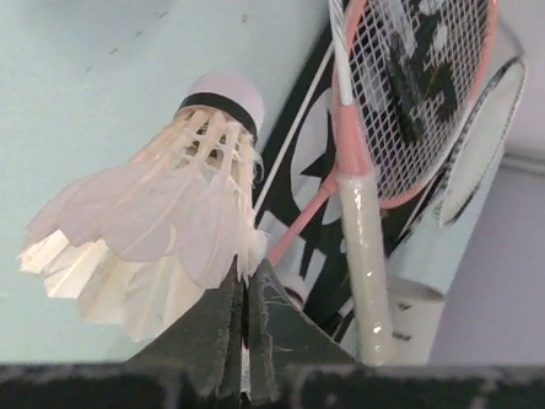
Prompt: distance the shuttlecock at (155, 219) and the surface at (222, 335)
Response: ~4.2 centimetres

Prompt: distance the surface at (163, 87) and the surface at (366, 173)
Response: ~13.8 centimetres

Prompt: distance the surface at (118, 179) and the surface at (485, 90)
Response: ~48.7 centimetres

